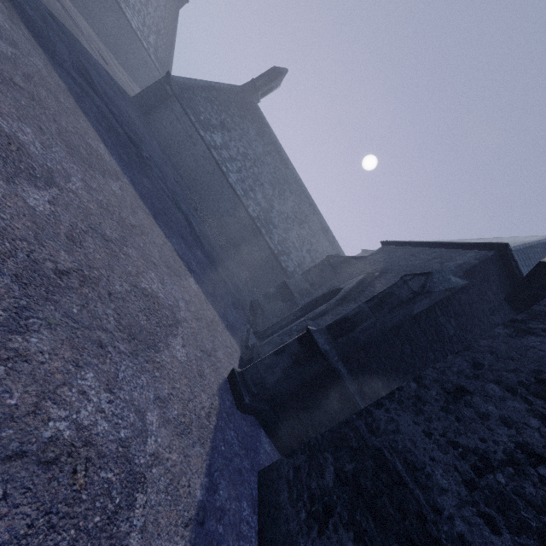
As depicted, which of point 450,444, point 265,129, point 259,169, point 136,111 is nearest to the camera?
point 450,444

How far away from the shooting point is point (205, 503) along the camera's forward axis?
11.9 feet

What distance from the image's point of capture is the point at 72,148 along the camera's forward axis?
6094 mm

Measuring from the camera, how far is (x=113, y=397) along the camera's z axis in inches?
128

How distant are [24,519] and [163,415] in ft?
6.42

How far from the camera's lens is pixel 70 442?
2.52 meters

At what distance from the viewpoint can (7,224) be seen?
3.27 meters

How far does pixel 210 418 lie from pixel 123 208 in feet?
17.3

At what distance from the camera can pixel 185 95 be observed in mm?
20453

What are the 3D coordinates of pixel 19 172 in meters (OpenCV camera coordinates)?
(-3.72, -1.47, 4.00)

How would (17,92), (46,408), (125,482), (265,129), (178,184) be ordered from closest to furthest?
(46,408) < (125,482) < (17,92) < (178,184) < (265,129)

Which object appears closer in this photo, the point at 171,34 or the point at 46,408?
the point at 46,408

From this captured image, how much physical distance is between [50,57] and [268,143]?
19.1m

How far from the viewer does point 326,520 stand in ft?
12.7

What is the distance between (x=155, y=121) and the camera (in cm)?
2014

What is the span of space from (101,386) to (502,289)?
29.6ft

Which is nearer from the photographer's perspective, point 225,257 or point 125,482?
point 125,482

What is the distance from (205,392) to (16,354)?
3361 millimetres

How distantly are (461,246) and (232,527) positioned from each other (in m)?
8.85

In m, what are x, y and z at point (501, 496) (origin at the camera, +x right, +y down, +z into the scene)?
(2.54, 2.49, 3.03)

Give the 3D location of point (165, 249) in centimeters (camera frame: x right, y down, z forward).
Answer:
(-311, -68, 788)

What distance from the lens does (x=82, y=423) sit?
273 cm

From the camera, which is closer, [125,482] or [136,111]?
[125,482]
